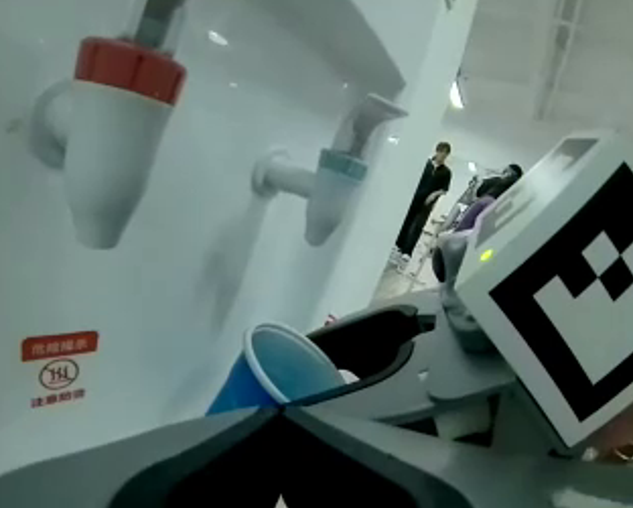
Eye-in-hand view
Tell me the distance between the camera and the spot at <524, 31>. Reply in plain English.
The spot at <524, 31> lies at roughly 305.4 cm from the camera.
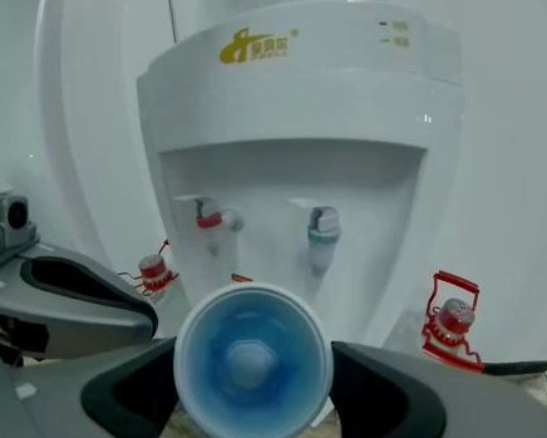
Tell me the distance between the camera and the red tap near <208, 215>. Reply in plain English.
The red tap near <208, 215> lies at roughly 17.2 cm from the camera.
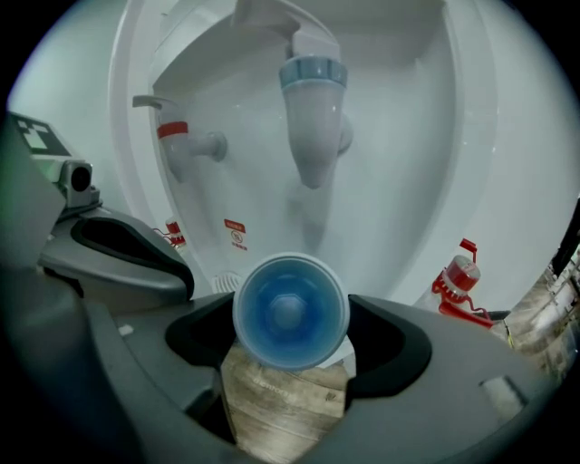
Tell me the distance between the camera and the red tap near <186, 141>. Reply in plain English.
The red tap near <186, 141> lies at roughly 7.9 cm from the camera.
